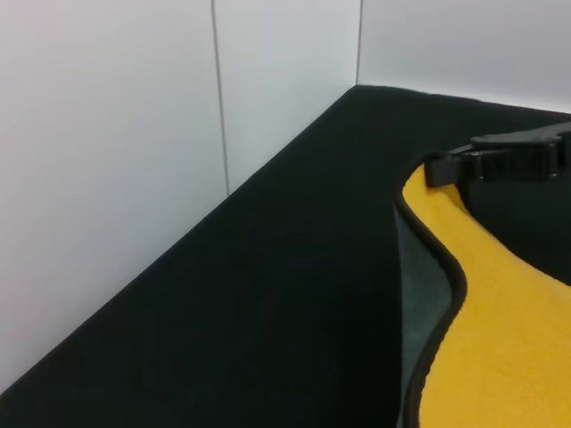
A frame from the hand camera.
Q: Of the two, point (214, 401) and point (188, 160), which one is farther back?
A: point (188, 160)
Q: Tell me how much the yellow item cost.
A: I can't tell its price from the photo.
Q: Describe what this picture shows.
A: A yellow sheet with a dark edge and a grey underside is held by a black gripper at the right, above a black surface bordered by plain white walls.
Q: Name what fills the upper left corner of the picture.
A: A plain white wall panel
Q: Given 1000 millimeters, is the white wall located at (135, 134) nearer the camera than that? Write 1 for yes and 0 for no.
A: 1
